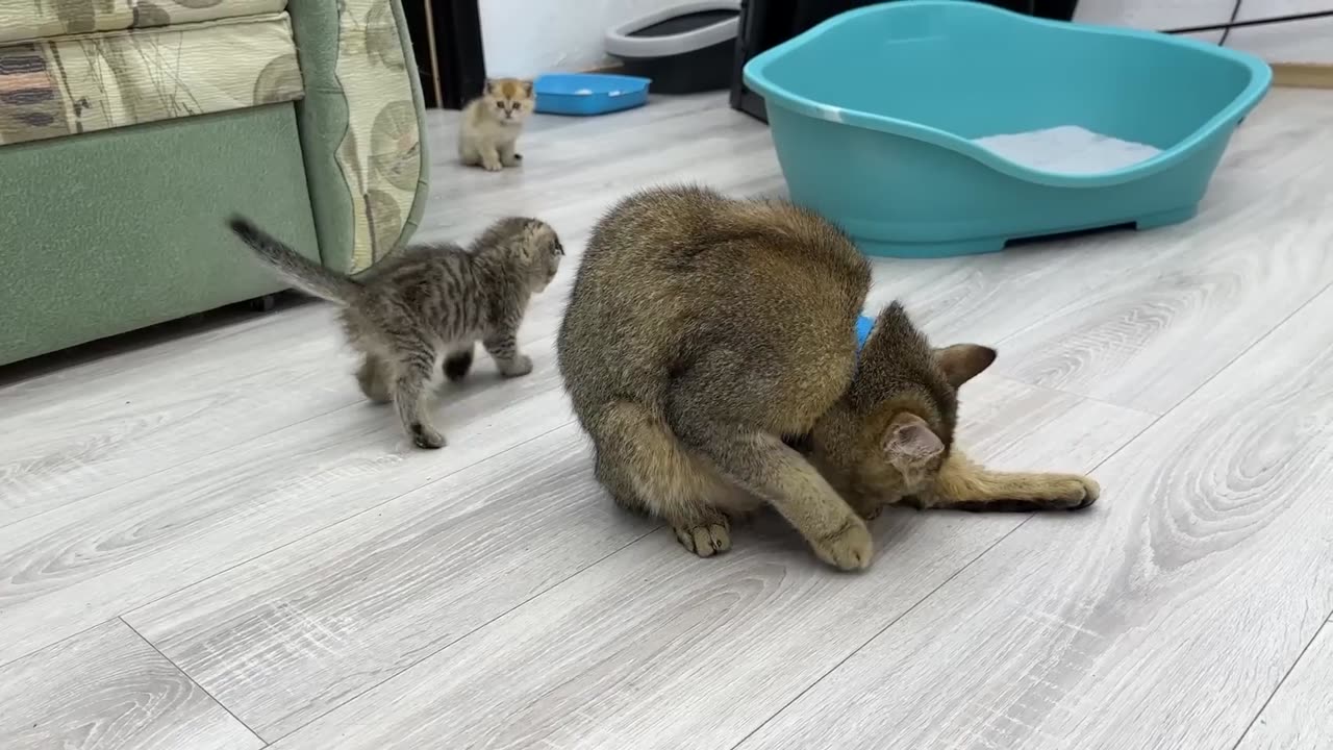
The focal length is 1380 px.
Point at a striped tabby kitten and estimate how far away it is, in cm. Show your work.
Location: (428, 307)
Opposite edges: (279, 275), (548, 283)
Span in the image = √((548 − 279)² + (283 − 275)²) = 269 px
Actual span ≈ 23.3 cm
Depth = focal length × actual span ÷ span in the image = 1380 × 23.3 ÷ 269 = 119.5 cm
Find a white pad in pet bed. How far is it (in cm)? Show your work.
Location: (1067, 150)
Opposite edges: (974, 142), (1160, 152)
Span in the image = √((1160 − 974)² + (152 − 142)²) = 186 px
Actual span ≈ 23.9 cm
Depth = focal length × actual span ÷ span in the image = 1380 × 23.9 ÷ 186 = 177.3 cm
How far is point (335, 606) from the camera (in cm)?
95.8
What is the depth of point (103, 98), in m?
1.211
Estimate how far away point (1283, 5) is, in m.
2.378
